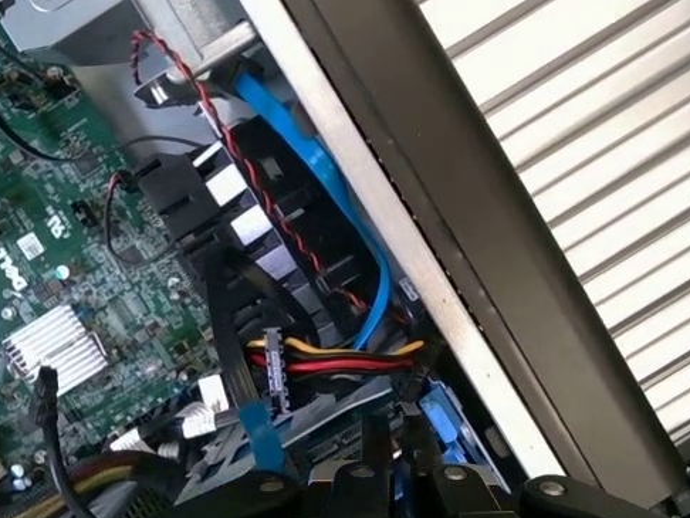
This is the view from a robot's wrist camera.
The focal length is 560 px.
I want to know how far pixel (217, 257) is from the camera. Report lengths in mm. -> 187 mm
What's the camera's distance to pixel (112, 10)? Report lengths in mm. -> 244 mm
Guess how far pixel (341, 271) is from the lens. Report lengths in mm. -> 236 mm
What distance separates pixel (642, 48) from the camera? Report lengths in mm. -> 349 mm
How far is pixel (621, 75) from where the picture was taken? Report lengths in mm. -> 349 mm
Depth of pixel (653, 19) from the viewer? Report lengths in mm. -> 348 mm
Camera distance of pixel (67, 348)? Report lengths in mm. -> 325 mm
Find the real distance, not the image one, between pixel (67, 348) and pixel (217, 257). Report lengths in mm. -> 190 mm
